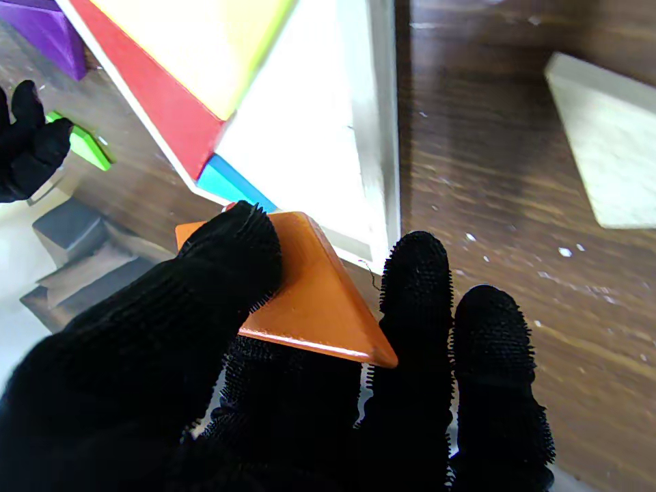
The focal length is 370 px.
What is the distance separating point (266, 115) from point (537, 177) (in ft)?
0.347

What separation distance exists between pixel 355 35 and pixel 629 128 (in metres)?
0.067

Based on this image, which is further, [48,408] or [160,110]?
[160,110]

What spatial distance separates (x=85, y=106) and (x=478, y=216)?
1.005ft

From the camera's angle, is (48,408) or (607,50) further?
(607,50)

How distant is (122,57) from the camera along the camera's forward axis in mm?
177

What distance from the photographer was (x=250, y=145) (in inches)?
7.51

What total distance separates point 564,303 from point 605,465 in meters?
0.213

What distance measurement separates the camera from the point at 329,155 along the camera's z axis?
16.1 cm

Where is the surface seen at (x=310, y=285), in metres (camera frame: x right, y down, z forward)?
(-0.005, 0.011, 0.104)

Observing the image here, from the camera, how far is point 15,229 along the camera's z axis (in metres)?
0.768

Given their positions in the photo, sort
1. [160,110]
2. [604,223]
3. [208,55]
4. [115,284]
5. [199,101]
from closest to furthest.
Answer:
[604,223]
[208,55]
[199,101]
[160,110]
[115,284]

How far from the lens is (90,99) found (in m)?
0.273

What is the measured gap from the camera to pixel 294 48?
0.123 metres

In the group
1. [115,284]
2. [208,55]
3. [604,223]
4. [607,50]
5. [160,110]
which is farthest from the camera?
[115,284]

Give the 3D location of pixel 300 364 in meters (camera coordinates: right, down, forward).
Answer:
(-0.009, 0.036, 0.112)

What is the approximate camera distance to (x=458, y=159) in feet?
0.428

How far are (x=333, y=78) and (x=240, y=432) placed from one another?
0.372ft

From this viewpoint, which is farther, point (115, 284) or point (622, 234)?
point (115, 284)

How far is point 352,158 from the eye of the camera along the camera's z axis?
156mm

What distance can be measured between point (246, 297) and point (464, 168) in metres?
0.091

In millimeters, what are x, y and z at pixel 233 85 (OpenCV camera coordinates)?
(-39, -65, 151)

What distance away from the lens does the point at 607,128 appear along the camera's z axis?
8.9cm
